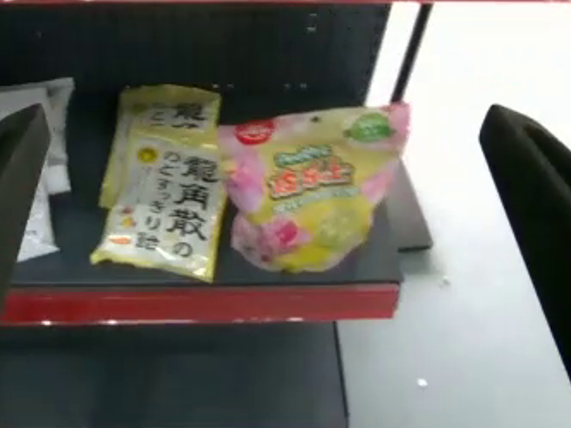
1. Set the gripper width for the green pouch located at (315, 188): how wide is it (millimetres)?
157 mm
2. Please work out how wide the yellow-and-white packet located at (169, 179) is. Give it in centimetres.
11.7 cm
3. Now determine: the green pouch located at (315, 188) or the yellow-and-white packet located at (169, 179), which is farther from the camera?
The yellow-and-white packet
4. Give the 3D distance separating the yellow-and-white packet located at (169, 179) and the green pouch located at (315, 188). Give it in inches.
7.7 in
